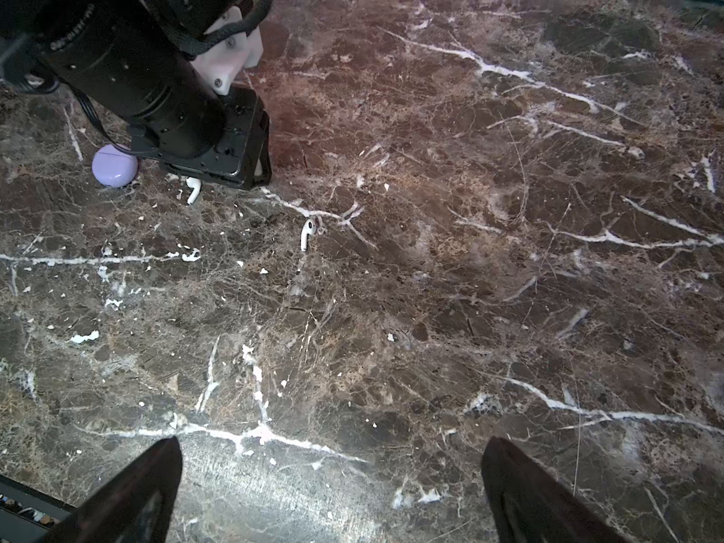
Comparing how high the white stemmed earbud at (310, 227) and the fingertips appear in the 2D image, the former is higher.
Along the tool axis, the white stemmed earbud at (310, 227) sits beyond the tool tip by 26.0 centimetres.
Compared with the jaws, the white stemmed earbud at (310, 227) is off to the left.
